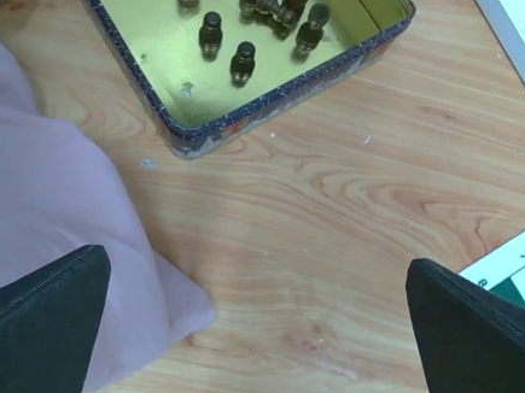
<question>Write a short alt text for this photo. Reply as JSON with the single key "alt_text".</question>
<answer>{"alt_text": "A wooden surface seen from above, with a metal tin holding small dark pieces at the top, pale pink cloth on the left and dark gripper fingers at the lower edges."}</answer>
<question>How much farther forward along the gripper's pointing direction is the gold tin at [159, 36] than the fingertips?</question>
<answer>Still 22.3 cm.</answer>
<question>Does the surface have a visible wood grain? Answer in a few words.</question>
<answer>Yes, it does.</answer>
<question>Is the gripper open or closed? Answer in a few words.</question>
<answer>It's open.</answer>
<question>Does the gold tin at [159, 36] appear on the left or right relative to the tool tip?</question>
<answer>The gold tin at [159, 36]? left.</answer>
